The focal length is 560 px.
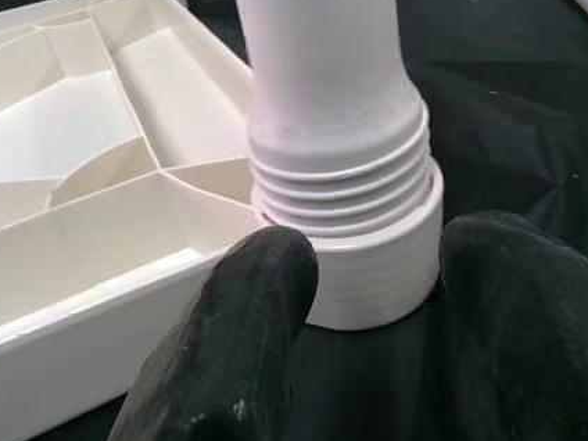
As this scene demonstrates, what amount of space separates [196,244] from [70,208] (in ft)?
0.127

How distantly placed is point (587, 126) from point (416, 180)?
0.124 m

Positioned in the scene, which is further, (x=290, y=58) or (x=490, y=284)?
(x=290, y=58)

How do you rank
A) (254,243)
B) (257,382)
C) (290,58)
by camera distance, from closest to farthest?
(257,382) → (254,243) → (290,58)

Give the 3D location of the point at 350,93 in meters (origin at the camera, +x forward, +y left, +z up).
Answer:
(0.123, -0.013, 0.028)

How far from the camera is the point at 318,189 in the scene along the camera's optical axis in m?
0.130

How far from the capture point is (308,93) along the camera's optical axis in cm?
12.4

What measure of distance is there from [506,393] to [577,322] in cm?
1.6

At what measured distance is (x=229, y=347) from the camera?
0.065 meters

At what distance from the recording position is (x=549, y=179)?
20.1 centimetres

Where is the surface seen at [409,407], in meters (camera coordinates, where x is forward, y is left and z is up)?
(0.138, -0.028, -0.045)

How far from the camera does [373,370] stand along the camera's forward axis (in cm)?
14.6

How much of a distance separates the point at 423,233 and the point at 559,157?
0.102 meters

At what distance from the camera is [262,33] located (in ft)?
0.397

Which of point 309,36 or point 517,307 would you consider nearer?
point 517,307

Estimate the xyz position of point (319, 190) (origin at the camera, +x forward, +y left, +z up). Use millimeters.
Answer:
(130, -6, 7)

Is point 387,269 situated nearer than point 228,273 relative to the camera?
No

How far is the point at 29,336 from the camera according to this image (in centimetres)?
13.2

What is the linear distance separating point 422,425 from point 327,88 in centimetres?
8.2

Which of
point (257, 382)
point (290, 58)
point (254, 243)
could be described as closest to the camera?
point (257, 382)

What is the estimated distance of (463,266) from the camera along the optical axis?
0.085 meters

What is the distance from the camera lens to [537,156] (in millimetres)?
212

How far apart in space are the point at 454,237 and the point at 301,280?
0.027m
